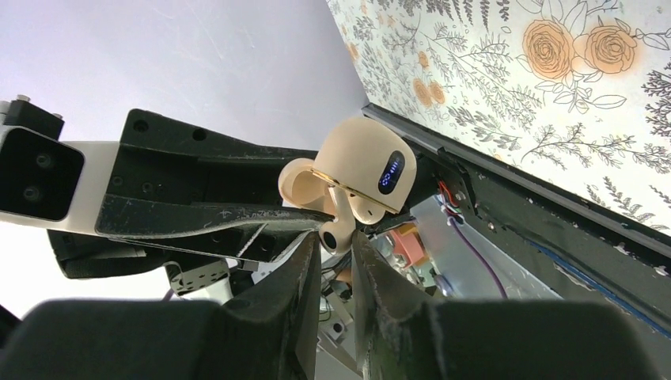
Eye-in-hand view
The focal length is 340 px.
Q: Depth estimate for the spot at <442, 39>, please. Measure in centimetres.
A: 31.9 centimetres
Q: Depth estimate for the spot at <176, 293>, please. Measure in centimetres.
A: 34.4 centimetres
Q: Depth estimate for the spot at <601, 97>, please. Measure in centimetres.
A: 19.6 centimetres
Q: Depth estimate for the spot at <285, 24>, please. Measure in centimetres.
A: 67.3 centimetres
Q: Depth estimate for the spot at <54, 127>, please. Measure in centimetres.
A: 18.9 centimetres
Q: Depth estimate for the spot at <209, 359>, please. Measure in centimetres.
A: 3.0 centimetres
